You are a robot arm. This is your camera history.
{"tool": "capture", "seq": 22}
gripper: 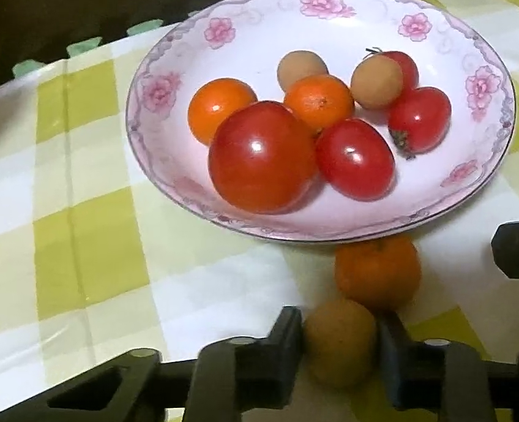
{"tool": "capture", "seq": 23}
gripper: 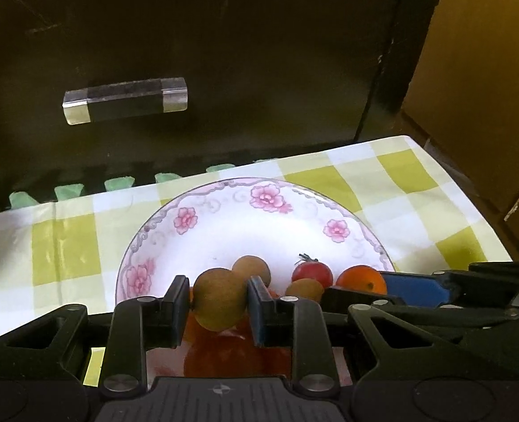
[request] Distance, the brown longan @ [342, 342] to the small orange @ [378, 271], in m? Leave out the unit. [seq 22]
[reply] 0.030
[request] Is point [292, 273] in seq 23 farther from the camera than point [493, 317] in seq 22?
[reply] yes
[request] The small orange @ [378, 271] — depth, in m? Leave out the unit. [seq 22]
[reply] 0.151
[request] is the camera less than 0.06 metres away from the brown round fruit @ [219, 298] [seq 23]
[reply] no
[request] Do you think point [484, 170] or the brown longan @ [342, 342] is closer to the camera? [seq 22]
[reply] brown longan @ [342, 342]
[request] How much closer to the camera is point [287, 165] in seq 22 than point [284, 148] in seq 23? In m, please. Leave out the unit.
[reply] 0.144
